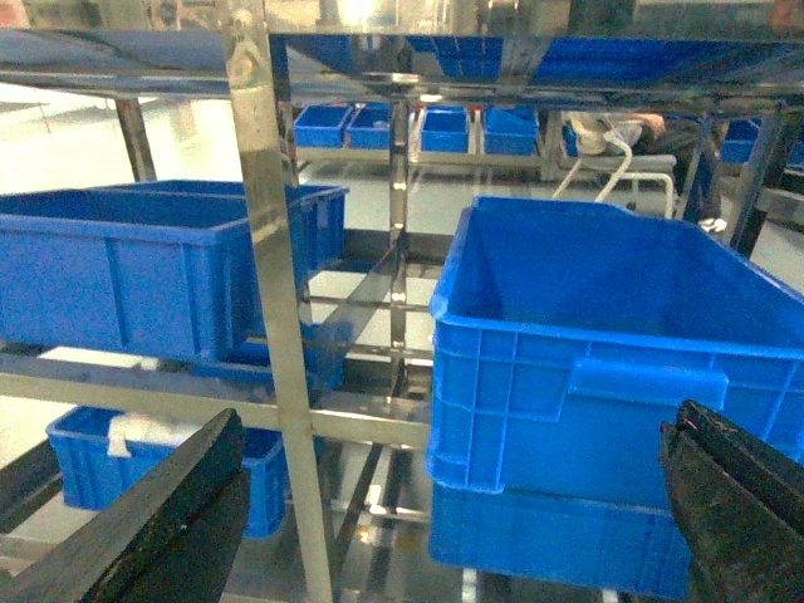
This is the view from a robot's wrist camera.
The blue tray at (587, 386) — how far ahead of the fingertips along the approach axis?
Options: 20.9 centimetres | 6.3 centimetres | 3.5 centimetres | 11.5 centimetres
20.9 centimetres
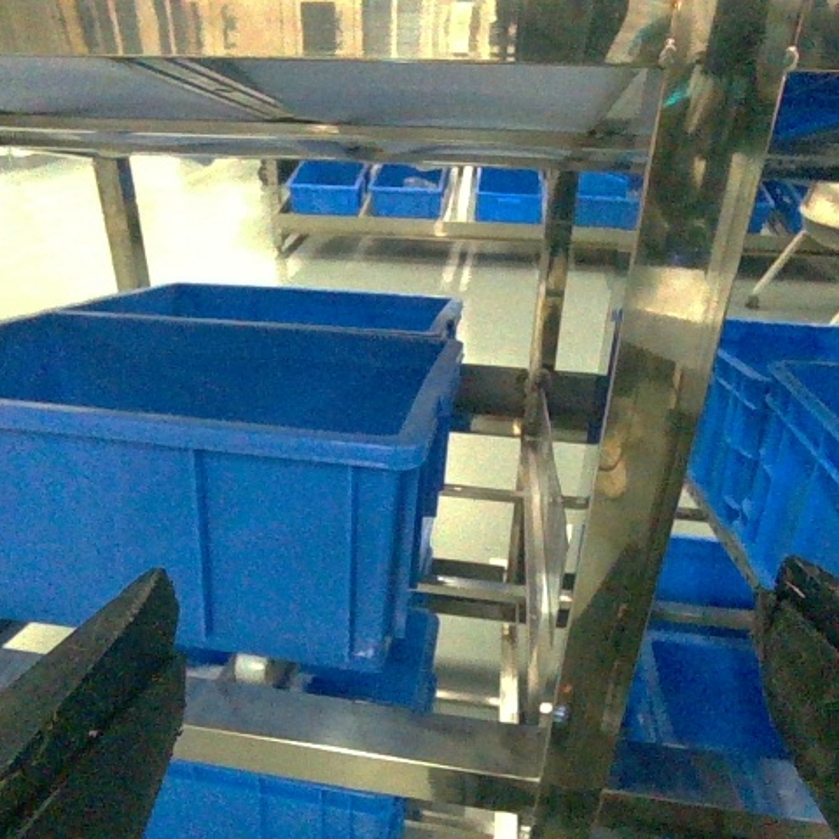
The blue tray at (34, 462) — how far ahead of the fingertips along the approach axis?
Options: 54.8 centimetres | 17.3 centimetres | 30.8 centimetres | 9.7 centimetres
30.8 centimetres
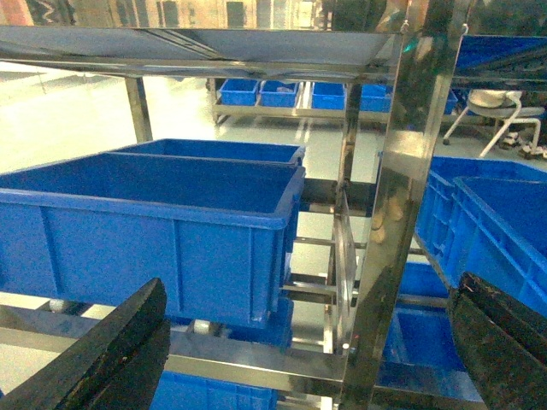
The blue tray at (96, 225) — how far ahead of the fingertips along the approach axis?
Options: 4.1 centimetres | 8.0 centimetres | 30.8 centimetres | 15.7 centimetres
30.8 centimetres
